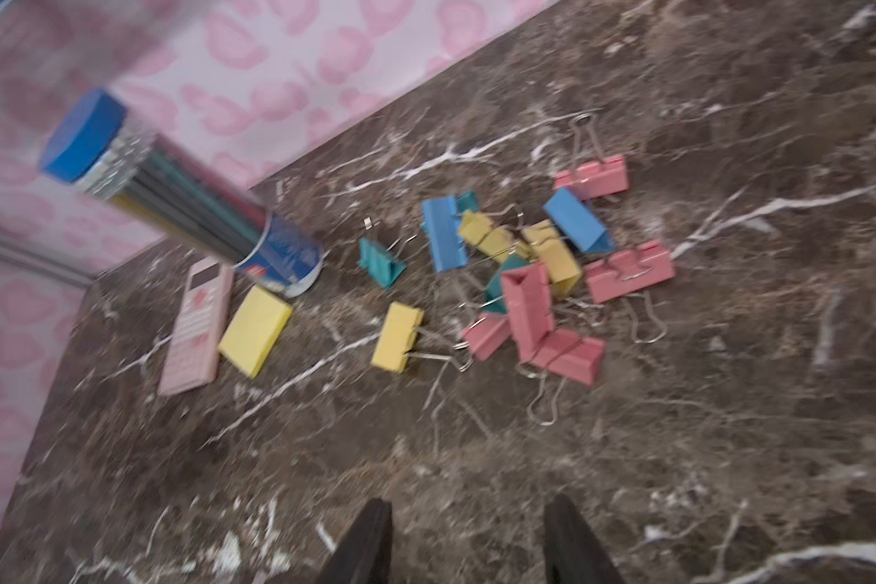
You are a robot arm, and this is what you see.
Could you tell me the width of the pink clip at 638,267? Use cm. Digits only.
2.7
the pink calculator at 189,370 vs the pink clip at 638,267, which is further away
pink calculator
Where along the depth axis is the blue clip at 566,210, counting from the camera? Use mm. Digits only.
276
